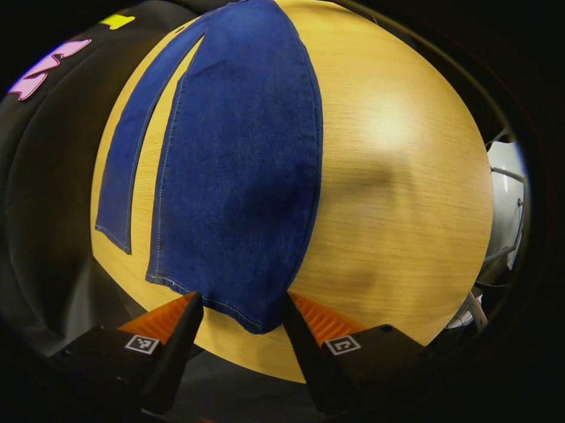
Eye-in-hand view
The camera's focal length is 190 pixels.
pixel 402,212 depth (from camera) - 10.9 centimeters
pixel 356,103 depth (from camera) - 11.8 centimeters
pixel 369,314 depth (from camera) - 11.1 centimeters
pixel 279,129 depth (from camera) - 13.6 centimeters
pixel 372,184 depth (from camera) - 11.7 centimeters
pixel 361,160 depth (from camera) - 11.9 centimeters
